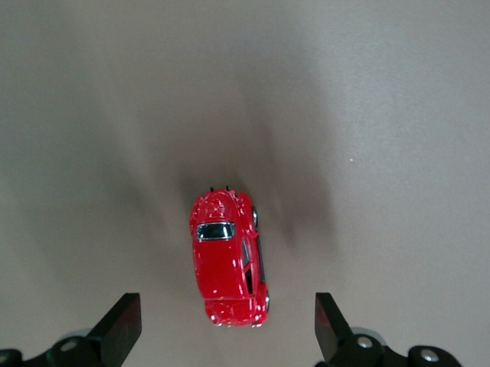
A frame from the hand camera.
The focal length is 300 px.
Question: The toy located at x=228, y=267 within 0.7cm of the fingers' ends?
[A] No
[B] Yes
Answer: [A] No

